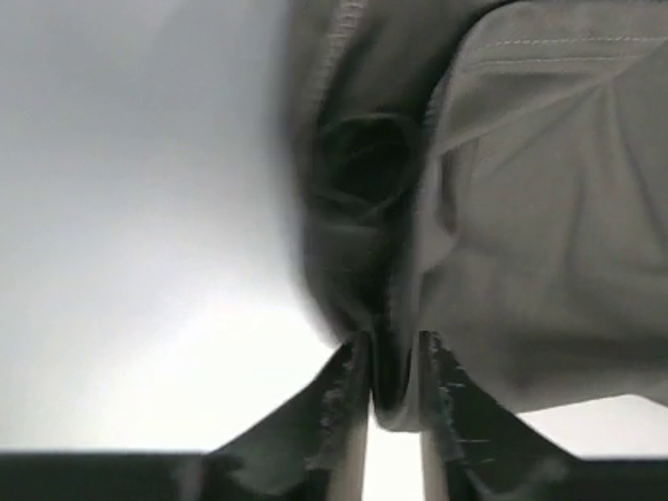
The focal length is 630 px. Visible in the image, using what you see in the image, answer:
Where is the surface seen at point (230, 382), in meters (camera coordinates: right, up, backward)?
(-0.034, -0.043, -0.210)

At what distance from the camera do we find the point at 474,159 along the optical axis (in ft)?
0.67

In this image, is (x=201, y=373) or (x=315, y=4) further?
(x=201, y=373)

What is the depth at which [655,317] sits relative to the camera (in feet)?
0.86

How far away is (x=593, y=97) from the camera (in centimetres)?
20.9

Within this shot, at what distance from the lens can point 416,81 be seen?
182mm

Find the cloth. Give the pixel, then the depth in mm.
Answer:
(602, 169), 223 mm

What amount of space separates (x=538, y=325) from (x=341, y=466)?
179mm

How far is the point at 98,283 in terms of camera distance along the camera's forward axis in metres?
0.18

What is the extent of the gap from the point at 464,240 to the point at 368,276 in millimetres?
39

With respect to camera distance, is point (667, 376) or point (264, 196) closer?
point (264, 196)

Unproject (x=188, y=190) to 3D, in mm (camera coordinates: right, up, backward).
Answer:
(-40, 17, -182)

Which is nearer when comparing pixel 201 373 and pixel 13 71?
pixel 13 71

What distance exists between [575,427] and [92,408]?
0.685 feet

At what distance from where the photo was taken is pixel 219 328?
200 millimetres

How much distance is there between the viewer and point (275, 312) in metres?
0.21

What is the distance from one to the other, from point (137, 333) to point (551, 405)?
0.17 metres

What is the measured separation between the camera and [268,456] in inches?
3.04
